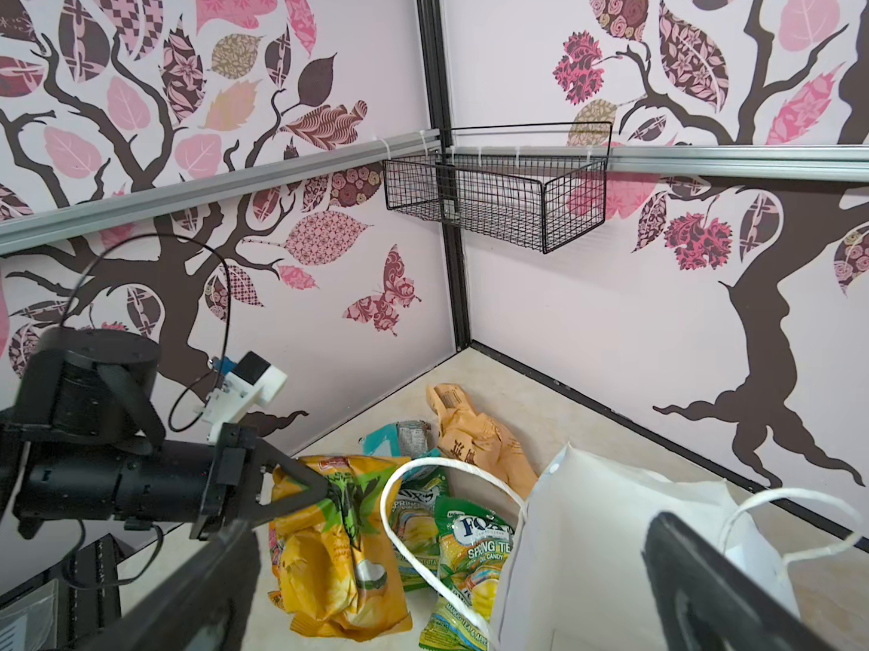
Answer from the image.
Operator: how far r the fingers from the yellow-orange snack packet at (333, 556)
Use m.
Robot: 0.306 meters.
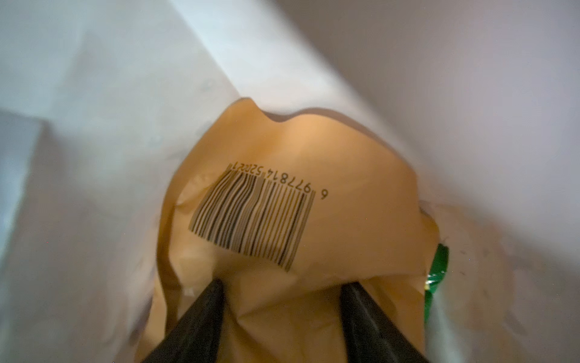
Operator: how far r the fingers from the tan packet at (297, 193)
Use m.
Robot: 0.043 meters.
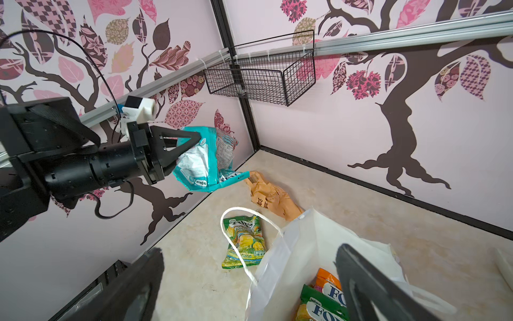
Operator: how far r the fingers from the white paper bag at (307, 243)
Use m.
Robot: 0.290 meters.
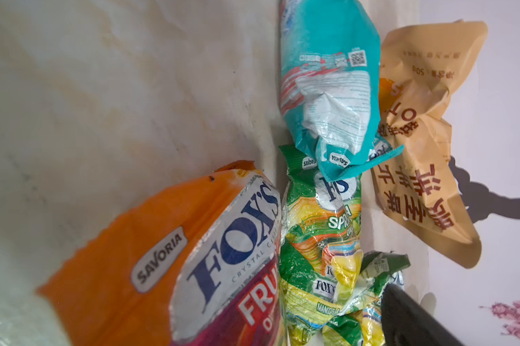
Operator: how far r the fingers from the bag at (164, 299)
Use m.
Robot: 0.042 meters.
